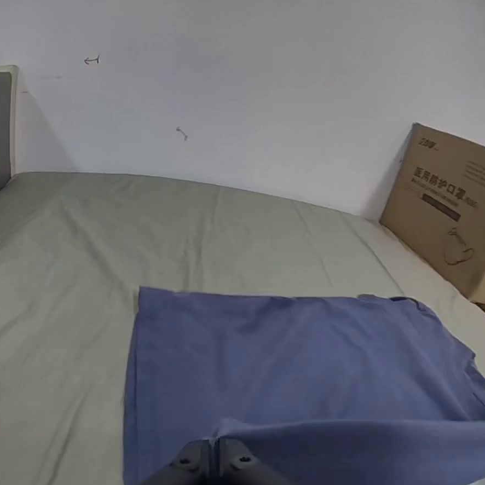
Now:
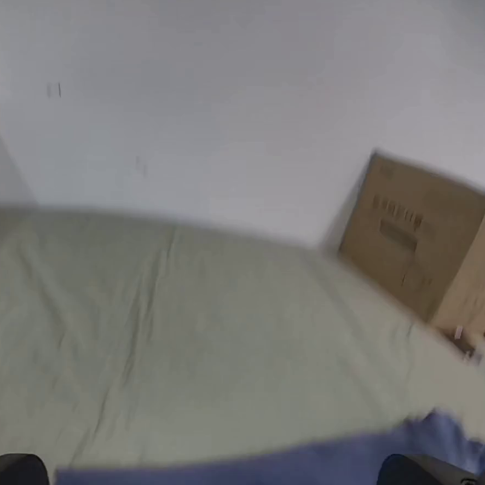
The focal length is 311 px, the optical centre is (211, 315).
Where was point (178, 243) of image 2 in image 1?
[221, 205]
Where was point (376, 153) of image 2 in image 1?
[417, 125]
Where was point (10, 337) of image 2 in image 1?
[57, 287]
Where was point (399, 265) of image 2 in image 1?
[441, 236]
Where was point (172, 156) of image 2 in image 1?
[214, 121]
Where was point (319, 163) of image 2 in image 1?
[362, 131]
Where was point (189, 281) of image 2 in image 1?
[235, 240]
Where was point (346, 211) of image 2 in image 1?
[388, 181]
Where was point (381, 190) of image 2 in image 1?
[423, 162]
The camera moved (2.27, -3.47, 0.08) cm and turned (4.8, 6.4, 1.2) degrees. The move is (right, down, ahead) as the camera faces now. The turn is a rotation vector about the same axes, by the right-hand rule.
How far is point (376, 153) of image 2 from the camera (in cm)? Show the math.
In image 1: (417, 125)
Lens distortion: too large to triangulate
Depth by eye ≈ 111.0 cm
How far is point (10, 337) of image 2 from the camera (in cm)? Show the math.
In image 1: (57, 287)
Lens distortion: too large to triangulate
Depth by eye ≈ 40.3 cm
